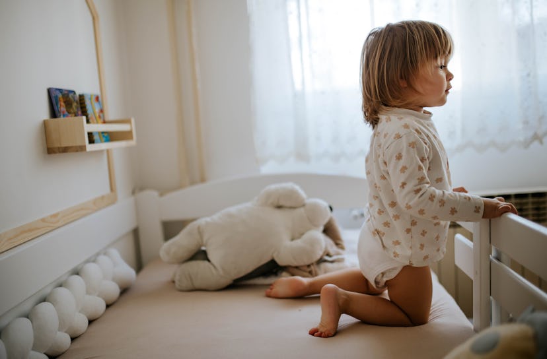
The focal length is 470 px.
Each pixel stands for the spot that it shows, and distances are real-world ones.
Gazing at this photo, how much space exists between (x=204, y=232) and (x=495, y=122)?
4.37 feet

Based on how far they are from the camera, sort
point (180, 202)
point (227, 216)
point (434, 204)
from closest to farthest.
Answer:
point (434, 204), point (227, 216), point (180, 202)

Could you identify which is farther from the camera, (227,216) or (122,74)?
(122,74)

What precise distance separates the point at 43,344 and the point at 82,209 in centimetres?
55

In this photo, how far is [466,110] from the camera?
2.03 metres

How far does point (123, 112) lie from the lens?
6.97ft

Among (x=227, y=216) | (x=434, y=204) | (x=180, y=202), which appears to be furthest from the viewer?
(x=180, y=202)

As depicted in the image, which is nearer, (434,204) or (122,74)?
(434,204)

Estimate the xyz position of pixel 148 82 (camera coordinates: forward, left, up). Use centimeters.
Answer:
(219, 59, 45)

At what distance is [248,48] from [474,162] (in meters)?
1.17

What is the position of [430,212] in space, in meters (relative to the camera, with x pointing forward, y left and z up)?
(1.10, -0.37, -0.08)

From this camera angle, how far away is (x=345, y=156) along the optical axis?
2.09 metres

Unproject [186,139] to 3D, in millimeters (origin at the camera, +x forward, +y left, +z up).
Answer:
(2230, 414, 190)

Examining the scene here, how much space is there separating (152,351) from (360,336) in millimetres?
528

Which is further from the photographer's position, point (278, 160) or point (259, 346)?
point (278, 160)

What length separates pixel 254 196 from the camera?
6.80 feet

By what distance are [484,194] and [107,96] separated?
1.65 m

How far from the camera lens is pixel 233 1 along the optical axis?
212cm

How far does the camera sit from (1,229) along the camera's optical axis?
1.18 meters

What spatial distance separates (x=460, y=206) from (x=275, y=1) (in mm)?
1324

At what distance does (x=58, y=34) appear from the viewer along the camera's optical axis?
153 cm

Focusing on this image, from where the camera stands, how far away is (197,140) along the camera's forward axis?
2.18 m

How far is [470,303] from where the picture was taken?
221 cm
